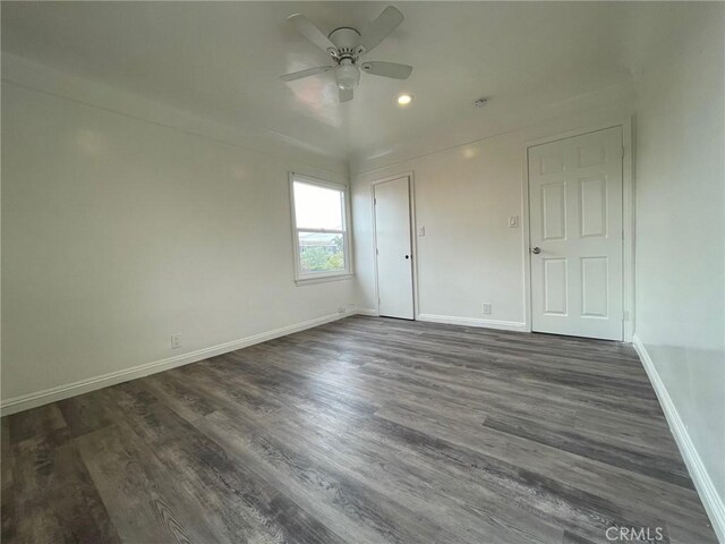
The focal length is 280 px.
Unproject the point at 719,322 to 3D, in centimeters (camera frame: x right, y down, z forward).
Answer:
(123, 17, 97)

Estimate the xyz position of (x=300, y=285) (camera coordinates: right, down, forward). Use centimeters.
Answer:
(-83, 18, 383)

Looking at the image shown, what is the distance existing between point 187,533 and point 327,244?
3499mm

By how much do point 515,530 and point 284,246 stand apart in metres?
3.30

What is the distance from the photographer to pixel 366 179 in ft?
14.2

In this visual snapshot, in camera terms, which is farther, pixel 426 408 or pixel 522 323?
pixel 522 323

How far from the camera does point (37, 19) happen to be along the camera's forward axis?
5.57 feet

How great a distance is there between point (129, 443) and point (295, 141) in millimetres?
3413

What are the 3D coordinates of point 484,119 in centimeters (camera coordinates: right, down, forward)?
(137, -171, 319)

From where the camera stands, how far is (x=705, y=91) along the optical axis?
3.64ft

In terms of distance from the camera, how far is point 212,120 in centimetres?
296

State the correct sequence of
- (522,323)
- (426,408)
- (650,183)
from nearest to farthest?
(426,408) < (650,183) < (522,323)

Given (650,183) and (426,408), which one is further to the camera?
(650,183)

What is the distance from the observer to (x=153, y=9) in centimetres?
167

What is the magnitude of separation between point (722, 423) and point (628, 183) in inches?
95.4

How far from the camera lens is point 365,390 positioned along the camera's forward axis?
203cm

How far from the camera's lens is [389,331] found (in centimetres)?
355

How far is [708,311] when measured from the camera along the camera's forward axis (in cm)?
106

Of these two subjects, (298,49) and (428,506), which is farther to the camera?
(298,49)

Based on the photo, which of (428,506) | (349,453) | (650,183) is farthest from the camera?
(650,183)

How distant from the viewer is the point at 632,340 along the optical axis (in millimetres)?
2611

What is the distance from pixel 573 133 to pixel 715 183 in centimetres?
221

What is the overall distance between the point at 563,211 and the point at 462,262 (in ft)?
3.78
